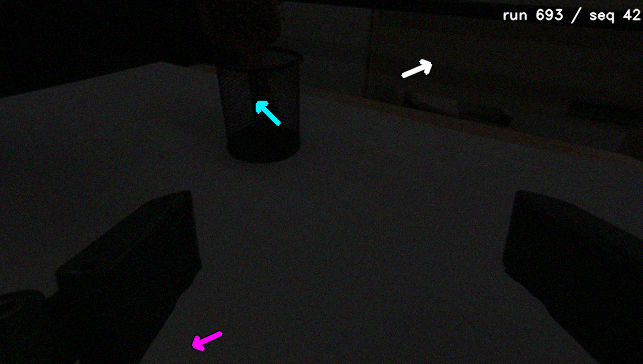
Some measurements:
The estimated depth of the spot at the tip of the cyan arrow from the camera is 12.2 inches.
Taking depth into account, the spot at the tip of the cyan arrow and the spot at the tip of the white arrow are 50.6 inches apart.
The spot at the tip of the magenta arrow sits 7.0 inches from the camera.
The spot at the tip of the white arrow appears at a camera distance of 55.2 inches.
